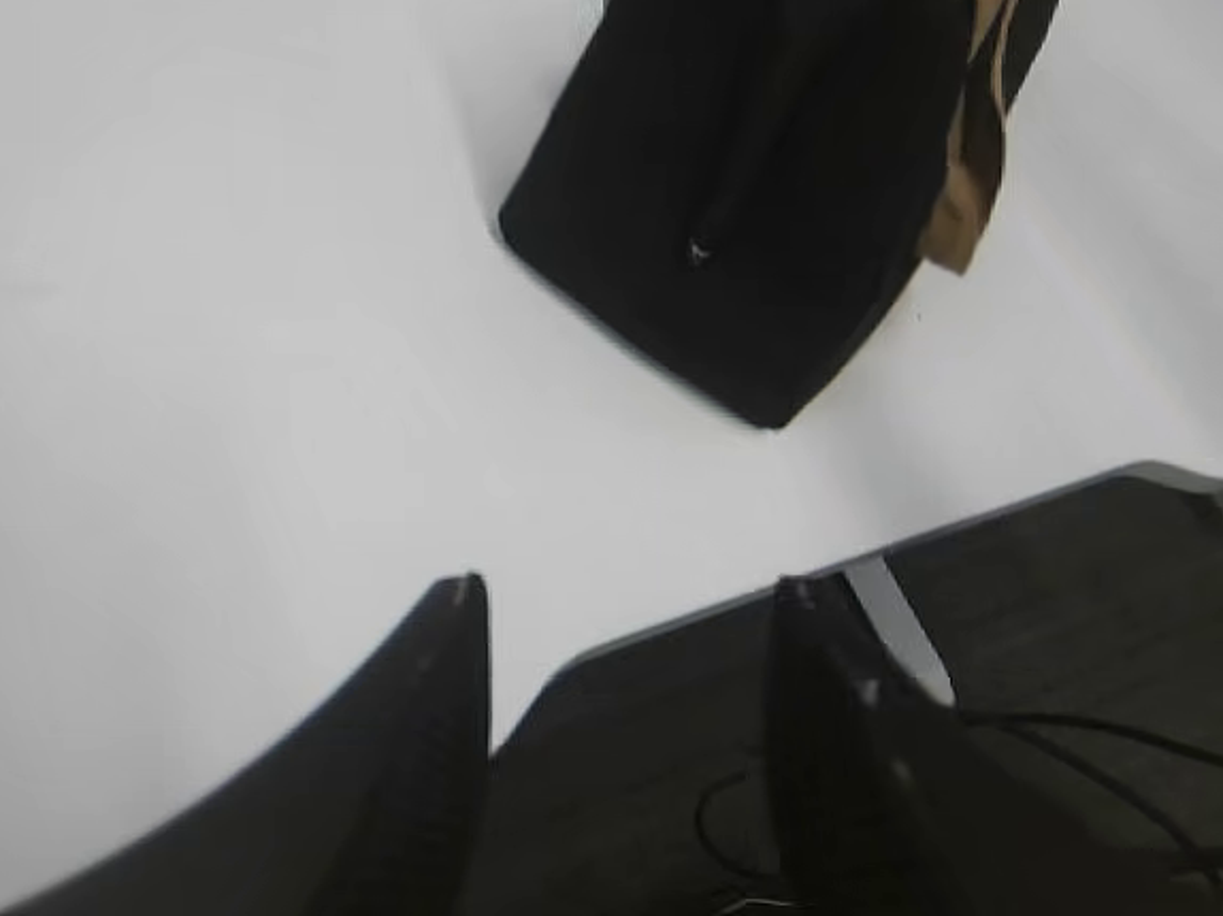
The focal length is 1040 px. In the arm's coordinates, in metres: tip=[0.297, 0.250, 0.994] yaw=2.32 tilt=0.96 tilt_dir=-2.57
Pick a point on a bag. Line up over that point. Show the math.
Bag: pixel (682, 137)
Spot straight below the gripper: (441, 890)
Gap right in the image: about 0.049 m
Gap up in the image: about 0.218 m
Image right, in the arm's axes = (cos(yaw), sin(yaw)) = (cos(2.32), sin(2.32)) = (-0.681, 0.732)
Image up, in the arm's axes = (-sin(yaw), cos(yaw)) = (-0.732, -0.681)
Move = gap right * image right + gap up * image up = 0.049 * (-0.681, 0.732) + 0.218 * (-0.732, -0.681) = (-0.193, -0.113) m
New position = tip + move = (0.297, 0.250) + (-0.193, -0.113) = (0.104, 0.137) m
Length of the move = sqrt((-0.193)^2 + (-0.113)^2) = 0.224 m
Lined up already (within 0.02 m)? 0.224 >= 0.02, so no
